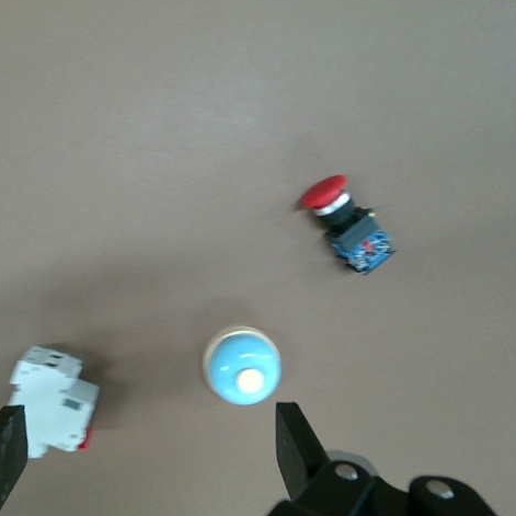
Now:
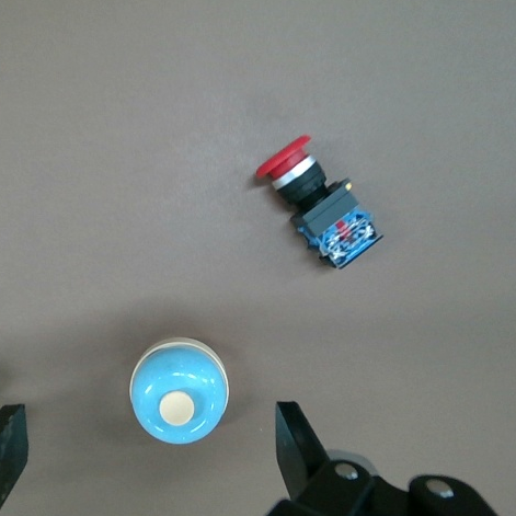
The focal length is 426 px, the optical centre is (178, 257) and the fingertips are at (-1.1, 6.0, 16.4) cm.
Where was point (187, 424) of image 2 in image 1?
[256, 391]
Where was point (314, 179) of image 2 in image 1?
[349, 210]
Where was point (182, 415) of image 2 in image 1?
[254, 385]
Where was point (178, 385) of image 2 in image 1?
[248, 364]
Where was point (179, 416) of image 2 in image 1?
[251, 386]
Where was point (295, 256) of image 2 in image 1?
[326, 262]
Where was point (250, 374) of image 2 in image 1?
[292, 350]
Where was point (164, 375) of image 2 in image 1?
[236, 357]
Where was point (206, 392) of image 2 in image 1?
[268, 368]
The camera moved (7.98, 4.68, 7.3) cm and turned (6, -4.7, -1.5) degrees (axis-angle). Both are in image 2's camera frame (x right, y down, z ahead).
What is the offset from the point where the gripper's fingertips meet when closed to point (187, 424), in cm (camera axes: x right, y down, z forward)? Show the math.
In image 1: (256, 391)
Lens distortion: small
Without the rotation = (256, 391) rotated by (-6, 4.7, 1.5) degrees = (292, 448)
Disparity in x = 292 − 187 = 105 px
Pixels from centre = 292 − 178 = 114 px
Depth = (focal length × move right − pixels from centre × move ahead) / disparity = (426 × 7.98 − 114 × 7.3) / 105 = (3399.48 − 832.2) / 105 = 2567.28 / 105 = 24.5 cm
Right of the camera = (x − centre x) × depth / focal length = (187 − 178) × 24.5 / 426 = 0.5 cm
Down from the camera = (y − centre y) × depth / focal length = (424 − 257) × 24.5 / 426 = 9.6 cm
From the fingertips = (right, down, depth) − fingertips = (0.5, 9.6, 24.5) − (-1.1, 6.0, 16.4) = (1.6, 3.6, 8.1) cm
Between the fingers? no
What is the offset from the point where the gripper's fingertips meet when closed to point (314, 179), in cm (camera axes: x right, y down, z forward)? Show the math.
In image 1: (349, 210)
Lens distortion: small
Without the rotation = (349, 210) rotated by (-6, 4.7, 1.5) degrees = (391, 259)
Disparity in y = 259 − 179 = 80 px
Pixels from centre = 259 − 257 = 2 px
Depth = (focal length × move down − pixels from centre × move ahead) / disparity = (426 × 4.68 − 2 × 7.3) / 80 = (1993.68 − 14.6) / 80 = 1979.08 / 80 = 24.7 cm
Right of the camera = (x − centre x) × depth / focal length = (314 − 178) × 24.7 / 426 = 7.9 cm
Down from the camera = (y − centre y) × depth / focal length = (179 − 257) × 24.7 / 426 = -4.5 cm
From the fingertips = (right, down, depth) − fingertips = (7.9, -4.5, 24.7) − (-1.1, 6.0, 16.4) = (9.0, -10.5, 8.3) cm
Between the fingers? no
